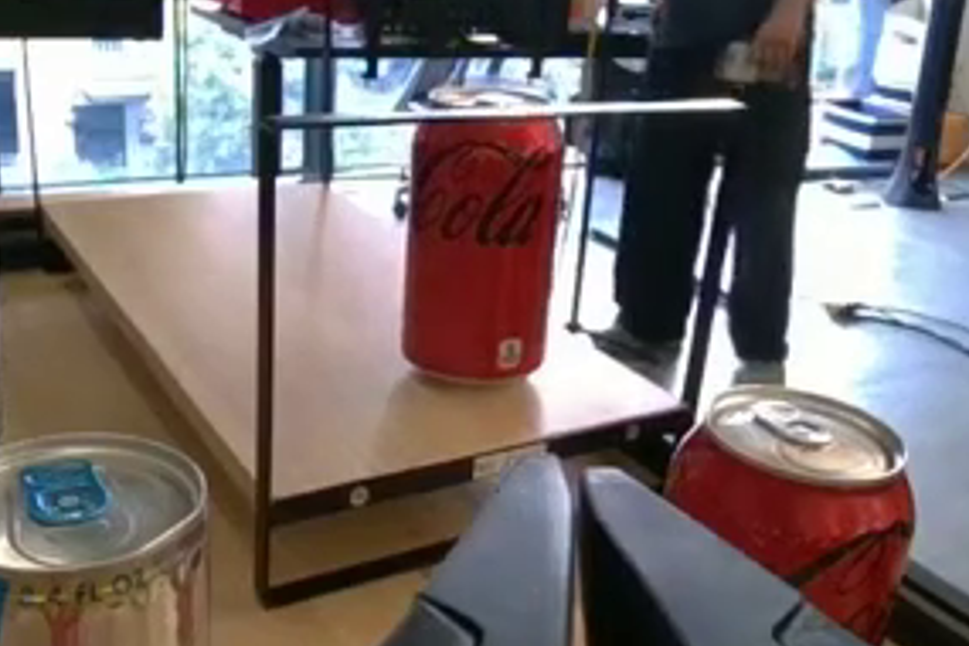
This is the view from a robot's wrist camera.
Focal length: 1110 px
Which way, left or right in the camera's view, would the red cola can at (484, 215) move if kicked on the side turned toward the blue can at (59, 518)? Answer: right
From the camera's angle, does the blue can at (59, 518) head right if it's pushed away from the red cola can at (484, 215)? Answer: no
Counting pixel rows from the top of the image, which of the blue can at (59, 518) or the red cola can at (484, 215) has the lower row index? Answer: the red cola can
